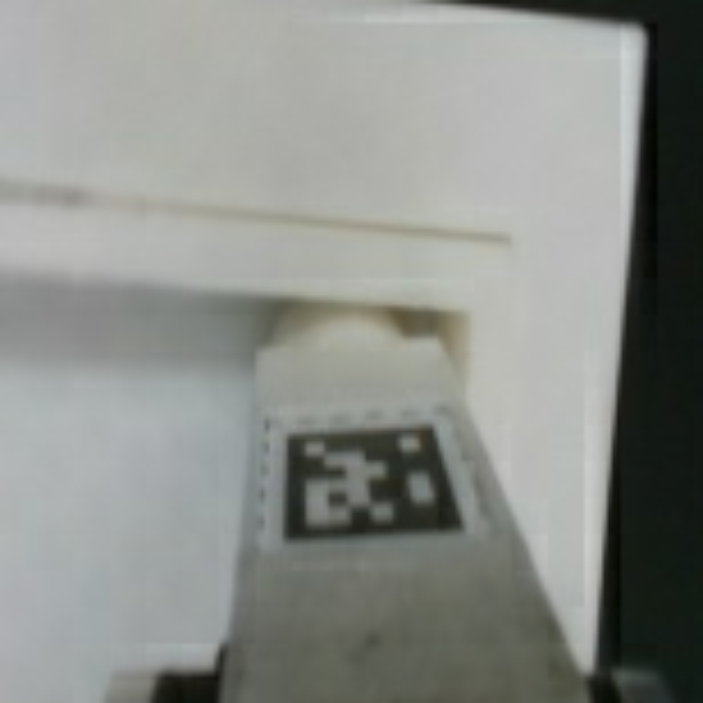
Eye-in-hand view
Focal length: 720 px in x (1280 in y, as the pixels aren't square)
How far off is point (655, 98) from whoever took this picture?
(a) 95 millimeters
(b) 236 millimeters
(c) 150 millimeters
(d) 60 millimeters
c
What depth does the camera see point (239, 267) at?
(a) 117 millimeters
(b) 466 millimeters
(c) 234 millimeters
a
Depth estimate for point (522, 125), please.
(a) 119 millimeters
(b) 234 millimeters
a
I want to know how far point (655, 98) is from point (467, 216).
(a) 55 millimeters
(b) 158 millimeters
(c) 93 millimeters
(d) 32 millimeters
a
